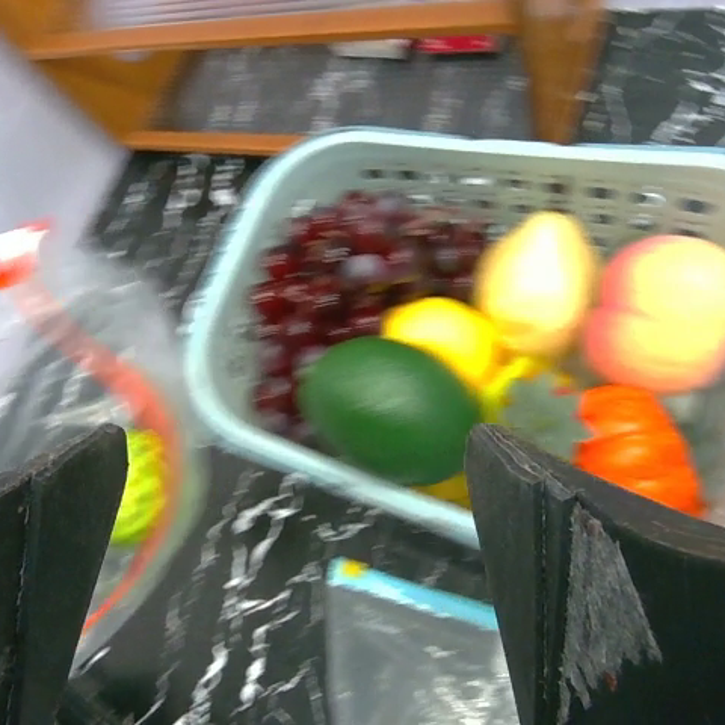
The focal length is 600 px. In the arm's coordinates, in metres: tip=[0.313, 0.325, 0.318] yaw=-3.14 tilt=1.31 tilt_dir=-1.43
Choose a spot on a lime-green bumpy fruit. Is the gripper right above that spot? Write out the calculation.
Lime-green bumpy fruit: at (141, 487)
Spot straight below the gripper: (435, 512)
Error right in the picture ≈ -0.087 m
Error up in the picture ≈ 0.003 m
Picture right, in the arm's axes = (cos(yaw), sin(yaw)) = (cos(-3.14), sin(-3.14)) = (-1.000, -0.002)
Picture up, in the arm's axes = (-sin(yaw), cos(yaw)) = (0.002, -1.000)
Move = error right × picture right + error up × picture up = -0.087 × (-1.000, -0.002) + 0.003 × (0.002, -1.000) = (0.087, -0.003) m
Goal = tip + move = (0.313, 0.325) + (0.087, -0.003) = (0.400, 0.322) m
Distance to move = √(0.087² + (-0.003)²) = 0.087 m
Lined up (within 0.02 m)? 0.087 ≥ 0.02, so no
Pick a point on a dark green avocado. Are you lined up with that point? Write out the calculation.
Dark green avocado: at (390, 408)
Spot straight below the gripper: (435, 512)
Error right in the picture ≈ -0.009 m
Error up in the picture ≈ 0.041 m
Picture right, in the arm's axes = (cos(yaw), sin(yaw)) = (cos(-3.14), sin(-3.14)) = (-1.000, -0.002)
Picture up, in the arm's axes = (-sin(yaw), cos(yaw)) = (0.002, -1.000)
Move = error right × picture right + error up × picture up = -0.009 × (-1.000, -0.002) + 0.041 × (0.002, -1.000) = (0.009, -0.041) m
Goal = tip + move = (0.313, 0.325) + (0.009, -0.041) = (0.322, 0.284) m
Distance to move = √(0.009² + (-0.041)²) = 0.042 m
Lined up (within 0.02 m)? 0.042 ≥ 0.02, so no
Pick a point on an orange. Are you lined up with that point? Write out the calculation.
Orange: at (632, 446)
Spot straight below the gripper: (435, 512)
Error right in the picture ≈ 0.084 m
Error up in the picture ≈ 0.027 m
Picture right, in the arm's axes = (cos(yaw), sin(yaw)) = (cos(-3.14), sin(-3.14)) = (-1.000, -0.002)
Picture up, in the arm's axes = (-sin(yaw), cos(yaw)) = (0.002, -1.000)
Move = error right × picture right + error up × picture up = 0.084 × (-1.000, -0.002) + 0.027 × (0.002, -1.000) = (-0.084, -0.027) m
Goal = tip + move = (0.313, 0.325) + (-0.084, -0.027) = (0.229, 0.298) m
Distance to move = √((-0.084)² + (-0.027)²) = 0.088 m
Lined up (within 0.02 m)? 0.088 ≥ 0.02, so no
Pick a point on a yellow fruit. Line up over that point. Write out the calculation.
Yellow fruit: at (538, 278)
Spot straight below the gripper: (435, 512)
Error right in the picture ≈ 0.057 m
Error up in the picture ≈ 0.124 m
Picture right, in the arm's axes = (cos(yaw), sin(yaw)) = (cos(-3.14), sin(-3.14)) = (-1.000, -0.002)
Picture up, in the arm's axes = (-sin(yaw), cos(yaw)) = (0.002, -1.000)
Move = error right × picture right + error up × picture up = 0.057 × (-1.000, -0.002) + 0.124 × (0.002, -1.000) = (-0.057, -0.124) m
Goal = tip + move = (0.313, 0.325) + (-0.057, -0.124) = (0.256, 0.201) m
Distance to move = √((-0.057)² + (-0.124)²) = 0.136 m
Lined up already (within 0.02 m)? 0.136 ≥ 0.02, so no
